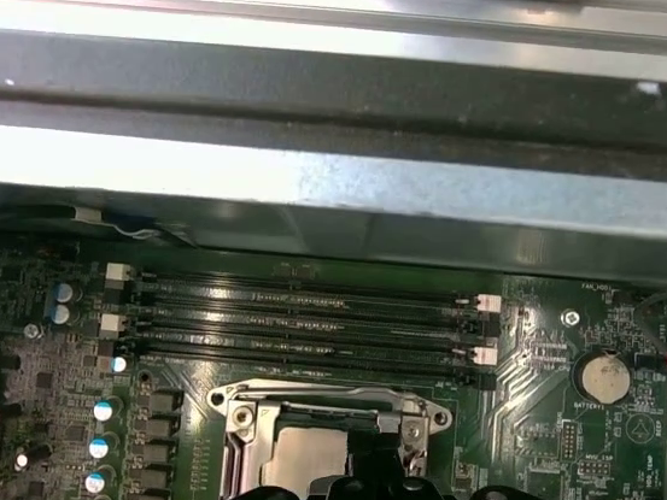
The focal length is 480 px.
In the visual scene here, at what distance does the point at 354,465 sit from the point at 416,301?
3.42 inches

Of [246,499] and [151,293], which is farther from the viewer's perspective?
[151,293]

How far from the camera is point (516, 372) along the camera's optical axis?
0.649 feet

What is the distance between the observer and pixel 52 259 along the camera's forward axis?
8.16 inches

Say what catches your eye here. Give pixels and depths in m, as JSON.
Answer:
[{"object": "socket", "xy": [321, 439], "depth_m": 0.189}]

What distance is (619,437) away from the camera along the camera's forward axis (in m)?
0.194

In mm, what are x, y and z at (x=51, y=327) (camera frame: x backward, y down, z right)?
(-204, 33, -121)

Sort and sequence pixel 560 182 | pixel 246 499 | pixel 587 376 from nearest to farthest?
1. pixel 560 182
2. pixel 246 499
3. pixel 587 376

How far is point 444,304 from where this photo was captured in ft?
0.653

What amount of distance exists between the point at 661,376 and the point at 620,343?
2.2 cm

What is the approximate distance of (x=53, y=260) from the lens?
0.680ft

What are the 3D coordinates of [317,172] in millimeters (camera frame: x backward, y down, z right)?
(-57, -9, -2)

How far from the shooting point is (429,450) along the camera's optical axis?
0.639ft

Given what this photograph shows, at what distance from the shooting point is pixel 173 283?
203mm

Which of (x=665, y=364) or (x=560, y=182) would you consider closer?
(x=560, y=182)

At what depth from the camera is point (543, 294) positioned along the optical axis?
201 millimetres

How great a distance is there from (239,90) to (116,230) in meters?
0.152

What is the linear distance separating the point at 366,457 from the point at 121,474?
0.404ft
